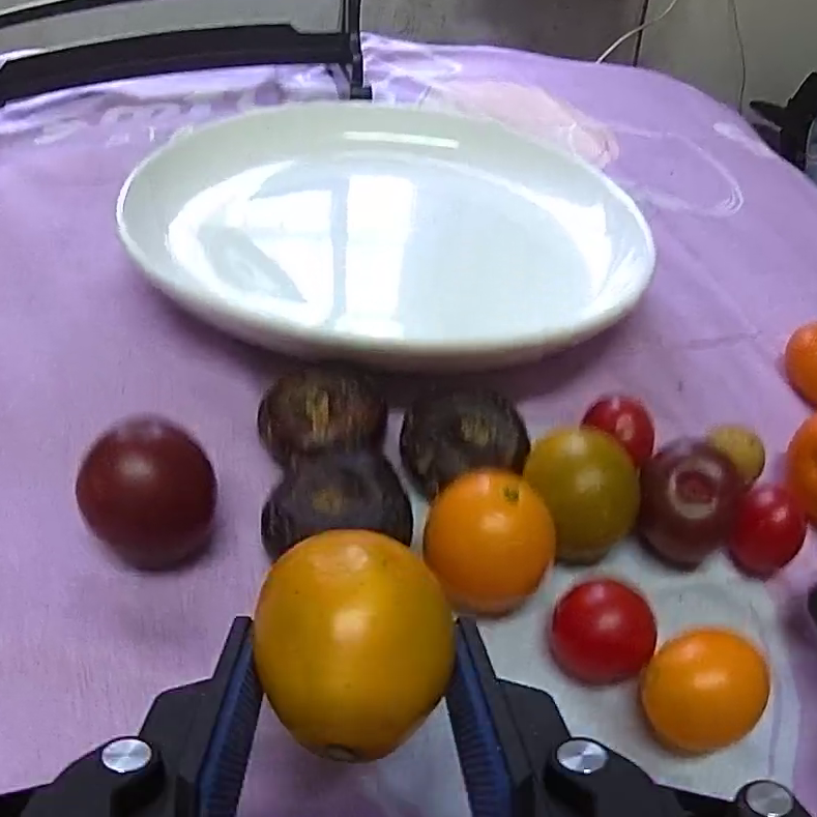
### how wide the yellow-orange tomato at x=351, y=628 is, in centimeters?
3.3 cm or so.

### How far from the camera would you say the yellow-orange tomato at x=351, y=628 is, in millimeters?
Its depth is about 97 mm.

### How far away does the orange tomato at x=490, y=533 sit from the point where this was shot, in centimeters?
Estimated at 15.9 cm.

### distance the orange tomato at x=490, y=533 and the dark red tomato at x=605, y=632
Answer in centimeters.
Around 4.1 cm, point to point.

